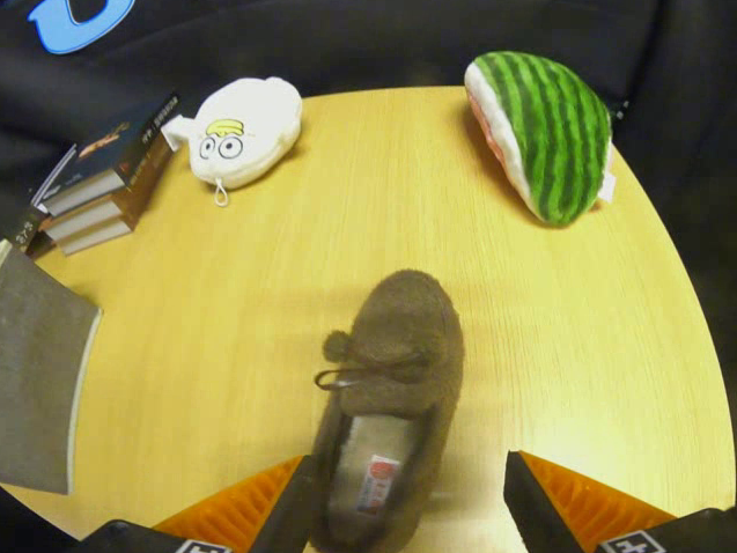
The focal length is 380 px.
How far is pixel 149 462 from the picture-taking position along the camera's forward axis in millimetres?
287

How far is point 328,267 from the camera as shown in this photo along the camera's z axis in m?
0.378

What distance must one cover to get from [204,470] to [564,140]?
472 mm

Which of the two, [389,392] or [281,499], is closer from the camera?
[281,499]

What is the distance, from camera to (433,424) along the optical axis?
0.208 metres

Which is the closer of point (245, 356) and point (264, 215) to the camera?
point (245, 356)

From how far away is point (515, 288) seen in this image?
0.320 metres

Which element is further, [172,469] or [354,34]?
[354,34]

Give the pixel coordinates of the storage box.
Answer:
(10,371)

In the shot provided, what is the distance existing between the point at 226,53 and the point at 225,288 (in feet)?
1.963

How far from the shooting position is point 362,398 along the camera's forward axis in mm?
214

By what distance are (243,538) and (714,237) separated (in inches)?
34.88

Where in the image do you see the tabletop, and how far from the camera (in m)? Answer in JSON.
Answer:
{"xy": [589, 344], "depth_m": 0.275}

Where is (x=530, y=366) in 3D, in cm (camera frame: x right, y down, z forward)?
(12.9, 8.1, 27.7)

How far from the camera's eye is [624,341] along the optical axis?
0.268 metres

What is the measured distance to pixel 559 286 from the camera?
31.2cm

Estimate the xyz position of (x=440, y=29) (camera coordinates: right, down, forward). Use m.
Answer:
(0.117, -0.561, 0.582)

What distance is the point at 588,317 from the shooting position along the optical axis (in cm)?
28.8

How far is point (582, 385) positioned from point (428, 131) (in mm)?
422
